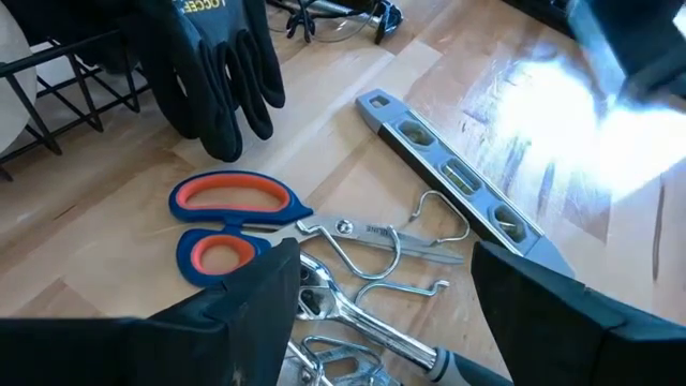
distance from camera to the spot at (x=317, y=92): 32.1 cm.
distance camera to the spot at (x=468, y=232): 27.2 cm.
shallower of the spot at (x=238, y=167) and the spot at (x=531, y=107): The spot at (x=238, y=167).
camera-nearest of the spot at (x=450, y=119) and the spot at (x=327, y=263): The spot at (x=327, y=263).
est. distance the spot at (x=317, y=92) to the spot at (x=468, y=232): 18.1 cm.
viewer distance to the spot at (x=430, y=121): 33.7 cm.
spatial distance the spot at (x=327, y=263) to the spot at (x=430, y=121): 18.4 cm.
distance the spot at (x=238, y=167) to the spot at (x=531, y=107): 33.0 cm.
